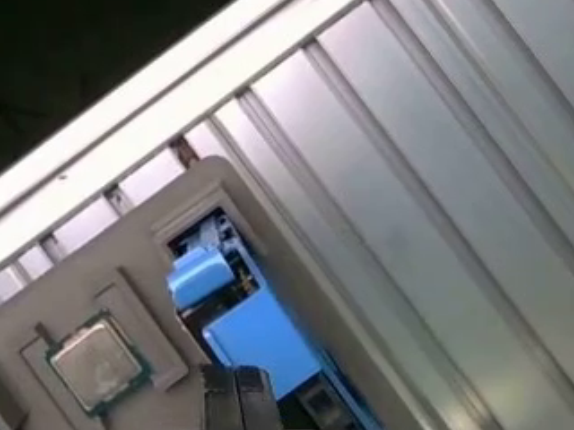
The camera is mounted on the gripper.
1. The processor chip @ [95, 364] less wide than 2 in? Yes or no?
Yes.
